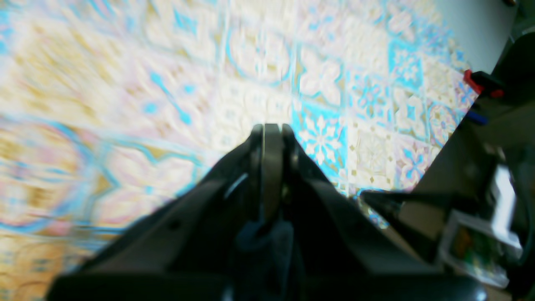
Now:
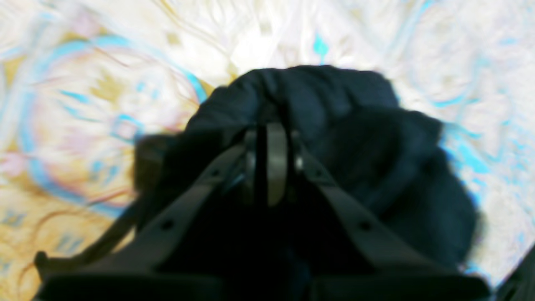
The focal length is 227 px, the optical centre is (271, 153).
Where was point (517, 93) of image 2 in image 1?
[364, 43]
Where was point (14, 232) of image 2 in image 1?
out of view
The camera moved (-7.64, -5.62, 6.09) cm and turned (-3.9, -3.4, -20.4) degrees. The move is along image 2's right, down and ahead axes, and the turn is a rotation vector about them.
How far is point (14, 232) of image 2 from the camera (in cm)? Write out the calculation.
Same point in image 1: out of view, so can't triangulate
Depth by eye: about 10.7 cm
